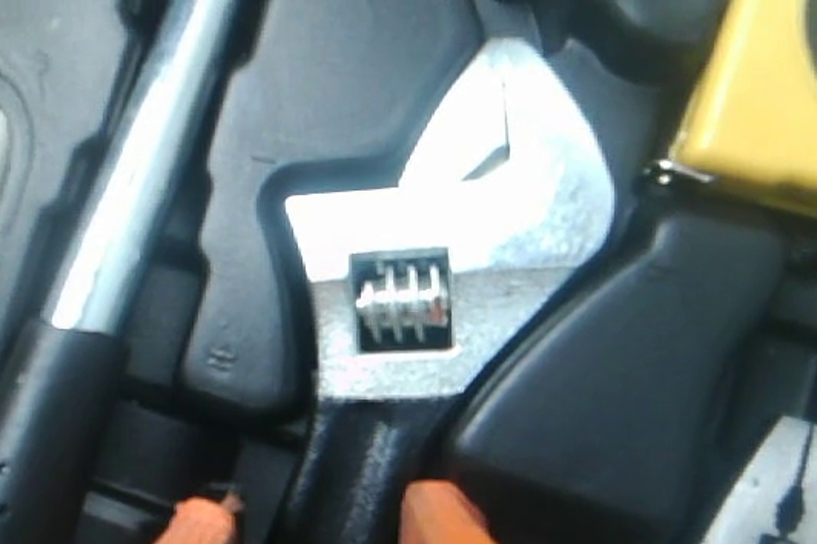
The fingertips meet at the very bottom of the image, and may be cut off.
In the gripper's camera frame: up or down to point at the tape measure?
up

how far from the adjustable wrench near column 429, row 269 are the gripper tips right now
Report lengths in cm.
4.7

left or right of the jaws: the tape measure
right

